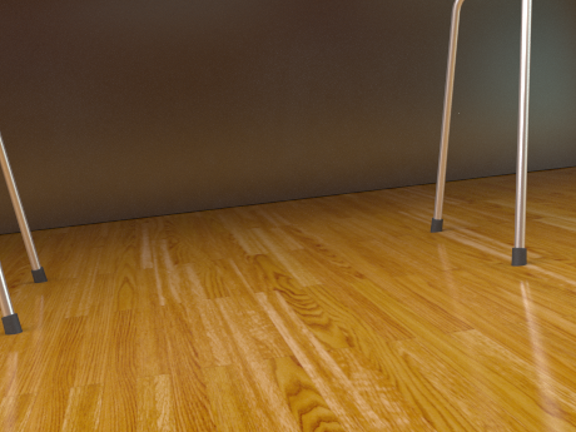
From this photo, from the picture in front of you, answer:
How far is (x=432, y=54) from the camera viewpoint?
93.1 inches

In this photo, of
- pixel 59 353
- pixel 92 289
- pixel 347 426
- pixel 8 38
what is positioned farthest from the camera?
pixel 8 38

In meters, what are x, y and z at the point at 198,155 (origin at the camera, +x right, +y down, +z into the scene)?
(-0.19, -0.13, 2.32)

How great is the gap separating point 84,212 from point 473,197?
80cm

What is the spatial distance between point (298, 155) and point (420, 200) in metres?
0.37

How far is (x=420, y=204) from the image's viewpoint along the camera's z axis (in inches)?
79.0

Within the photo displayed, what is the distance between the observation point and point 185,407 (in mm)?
831

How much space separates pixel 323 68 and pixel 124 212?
20.1 inches

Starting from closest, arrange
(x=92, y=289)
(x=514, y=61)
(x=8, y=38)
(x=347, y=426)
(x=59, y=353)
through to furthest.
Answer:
(x=347, y=426) → (x=59, y=353) → (x=92, y=289) → (x=8, y=38) → (x=514, y=61)

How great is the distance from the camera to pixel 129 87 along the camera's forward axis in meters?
2.29

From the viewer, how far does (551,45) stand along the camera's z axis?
7.87 ft

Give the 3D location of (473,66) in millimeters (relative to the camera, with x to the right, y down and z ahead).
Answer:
(404, -323, 2380)

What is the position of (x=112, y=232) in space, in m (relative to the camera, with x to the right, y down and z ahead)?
(-0.33, 0.03, 2.10)

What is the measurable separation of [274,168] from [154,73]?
318mm

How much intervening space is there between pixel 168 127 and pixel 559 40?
0.87m

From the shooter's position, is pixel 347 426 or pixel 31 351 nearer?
pixel 347 426

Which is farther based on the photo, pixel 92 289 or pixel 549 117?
pixel 549 117

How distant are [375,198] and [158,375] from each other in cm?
131

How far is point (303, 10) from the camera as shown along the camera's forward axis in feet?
7.61

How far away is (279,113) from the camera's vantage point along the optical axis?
233cm

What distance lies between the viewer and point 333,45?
7.66ft

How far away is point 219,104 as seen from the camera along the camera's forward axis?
231 cm

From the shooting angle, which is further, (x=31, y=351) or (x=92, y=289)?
(x=92, y=289)
